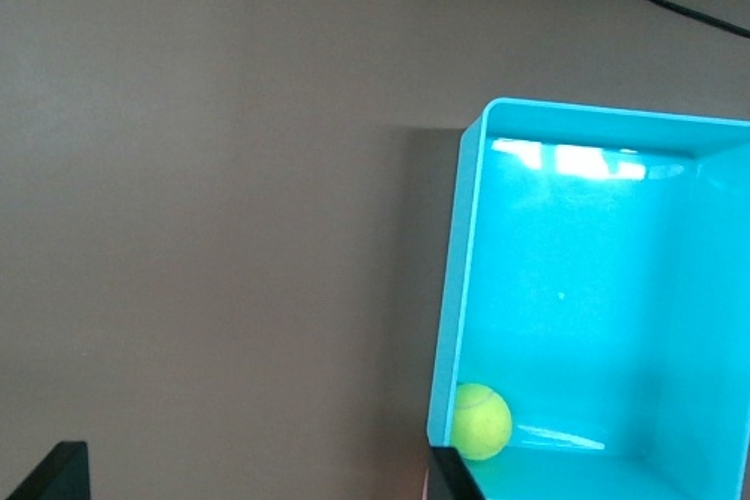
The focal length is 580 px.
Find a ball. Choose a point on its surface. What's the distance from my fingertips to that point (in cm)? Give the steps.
Where the fingertips would meet: pixel (262, 459), depth ≈ 16.4 cm
Ball: pixel (481, 414), depth ≈ 50.5 cm
Ahead = object depth - fingertip depth = 50.5 - 16.4 = 34.1 cm
Right of the fingertips ≈ 16.9 cm
Down from the fingertips ≈ 8.5 cm
Straight-line distance = sqrt(ahead^2 + right^2 + down^2) = sqrt(34.1^2 + 16.9^2 + 8.5^2) = 39.0 cm
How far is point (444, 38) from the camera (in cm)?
53.6
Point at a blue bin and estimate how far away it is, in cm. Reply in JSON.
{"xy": [611, 260], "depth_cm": 54.9}
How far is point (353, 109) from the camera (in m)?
0.54
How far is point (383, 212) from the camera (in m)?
0.55
